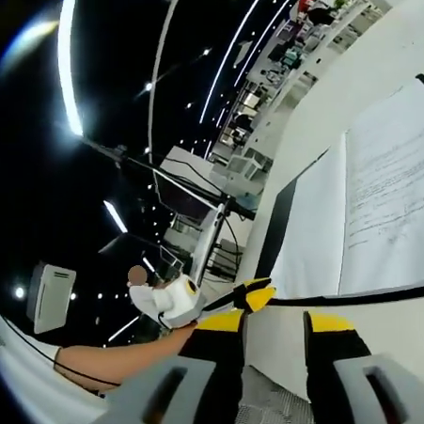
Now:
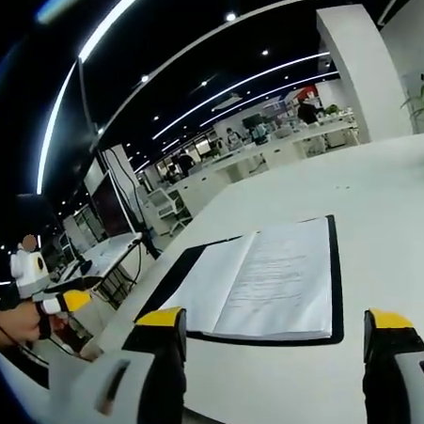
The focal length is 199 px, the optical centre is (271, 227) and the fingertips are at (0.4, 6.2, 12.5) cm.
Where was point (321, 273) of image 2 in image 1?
out of view
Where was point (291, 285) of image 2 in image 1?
out of view
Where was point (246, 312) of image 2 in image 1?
[379, 248]
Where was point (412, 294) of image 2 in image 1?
out of view
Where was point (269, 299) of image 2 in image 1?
[404, 215]
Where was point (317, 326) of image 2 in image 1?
out of view
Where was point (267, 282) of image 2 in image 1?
[391, 190]
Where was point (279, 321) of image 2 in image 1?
out of view
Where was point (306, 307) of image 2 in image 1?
out of view
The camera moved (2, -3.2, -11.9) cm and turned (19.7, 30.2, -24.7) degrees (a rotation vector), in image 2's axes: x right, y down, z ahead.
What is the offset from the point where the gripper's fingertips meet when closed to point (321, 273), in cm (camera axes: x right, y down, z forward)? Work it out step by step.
Same point in image 1: out of view, so can't triangulate
Depth ≈ 31.0 cm
Right of the camera ≈ 8.3 cm
Down from the camera ≈ 7.5 cm
Offset = (right, down, depth) − fingertips = (8.3, 7.5, 31.0) − (0.4, 6.2, 12.5) = (7.9, 1.3, 18.5) cm
Between the fingers? no
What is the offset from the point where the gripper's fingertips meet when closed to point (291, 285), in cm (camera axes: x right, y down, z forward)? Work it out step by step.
Same point in image 1: out of view, so can't triangulate
Depth ≈ 31.3 cm
Right of the camera ≈ 3.4 cm
Down from the camera ≈ 9.5 cm
Offset = (right, down, depth) − fingertips = (3.4, 9.5, 31.3) − (0.4, 6.2, 12.5) = (3.0, 3.3, 18.8) cm
Between the fingers? no
